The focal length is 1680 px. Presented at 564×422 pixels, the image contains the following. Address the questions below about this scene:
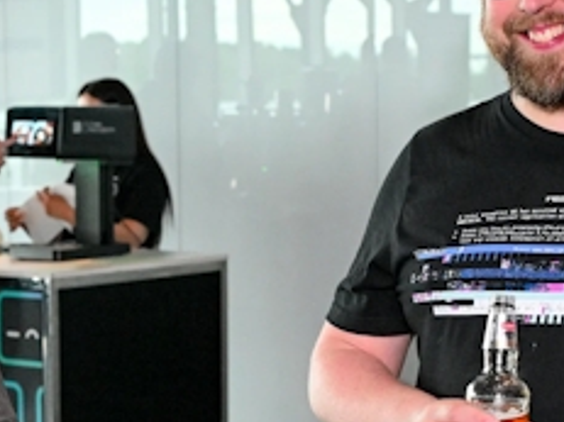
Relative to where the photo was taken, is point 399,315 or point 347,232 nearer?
point 399,315

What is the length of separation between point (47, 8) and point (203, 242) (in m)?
1.27

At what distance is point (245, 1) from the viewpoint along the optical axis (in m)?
6.48

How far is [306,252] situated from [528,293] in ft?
14.1

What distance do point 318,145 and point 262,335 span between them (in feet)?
2.51

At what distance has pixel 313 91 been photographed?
628 cm

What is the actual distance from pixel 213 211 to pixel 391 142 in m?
0.85

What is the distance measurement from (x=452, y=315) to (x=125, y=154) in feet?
10.1

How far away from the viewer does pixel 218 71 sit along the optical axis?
655cm

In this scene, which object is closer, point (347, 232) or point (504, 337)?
point (504, 337)

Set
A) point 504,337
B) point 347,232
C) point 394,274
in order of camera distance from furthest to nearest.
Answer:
point 347,232 > point 394,274 > point 504,337

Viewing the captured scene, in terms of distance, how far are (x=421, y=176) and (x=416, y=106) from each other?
389cm

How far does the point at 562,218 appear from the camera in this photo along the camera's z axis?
202 cm

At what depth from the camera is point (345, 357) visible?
2189mm

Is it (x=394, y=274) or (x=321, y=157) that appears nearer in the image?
(x=394, y=274)

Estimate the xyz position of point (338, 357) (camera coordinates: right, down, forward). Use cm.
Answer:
(7, 19, 219)

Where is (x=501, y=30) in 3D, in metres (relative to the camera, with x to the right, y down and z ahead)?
(0.26, -0.22, 2.05)

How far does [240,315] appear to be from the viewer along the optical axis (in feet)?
21.2

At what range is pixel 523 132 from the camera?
2079 millimetres

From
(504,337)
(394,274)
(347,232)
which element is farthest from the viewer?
(347,232)

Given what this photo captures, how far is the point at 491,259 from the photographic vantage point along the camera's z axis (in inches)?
80.5

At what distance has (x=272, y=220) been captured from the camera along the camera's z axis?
20.9ft

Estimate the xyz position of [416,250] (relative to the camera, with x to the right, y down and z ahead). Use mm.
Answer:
(168, 49, 2125)
